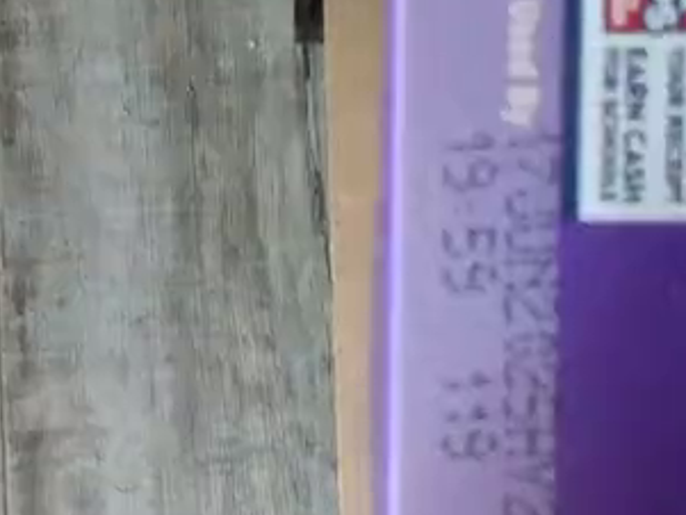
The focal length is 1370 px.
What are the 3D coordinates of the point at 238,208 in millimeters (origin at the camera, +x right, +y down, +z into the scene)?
(-29, -13, 374)

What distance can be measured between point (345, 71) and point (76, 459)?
13.8 cm

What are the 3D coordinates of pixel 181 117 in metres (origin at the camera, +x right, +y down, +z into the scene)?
(-0.044, -0.038, 0.374)

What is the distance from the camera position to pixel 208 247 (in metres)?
0.373

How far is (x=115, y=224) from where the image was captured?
1.221 ft

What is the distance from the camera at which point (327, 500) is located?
1.227ft

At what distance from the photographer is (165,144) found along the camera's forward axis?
0.373 metres

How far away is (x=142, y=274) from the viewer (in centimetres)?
37.2

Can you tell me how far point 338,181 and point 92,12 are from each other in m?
0.109

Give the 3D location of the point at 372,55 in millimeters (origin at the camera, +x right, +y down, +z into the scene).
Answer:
(6, -44, 301)

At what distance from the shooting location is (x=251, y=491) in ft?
1.222

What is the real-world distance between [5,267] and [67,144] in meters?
0.038

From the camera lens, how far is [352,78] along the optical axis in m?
0.302

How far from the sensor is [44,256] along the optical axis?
371 millimetres

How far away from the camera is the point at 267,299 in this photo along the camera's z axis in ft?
1.228

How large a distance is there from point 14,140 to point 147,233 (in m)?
0.044

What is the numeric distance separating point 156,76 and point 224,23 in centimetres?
2.4
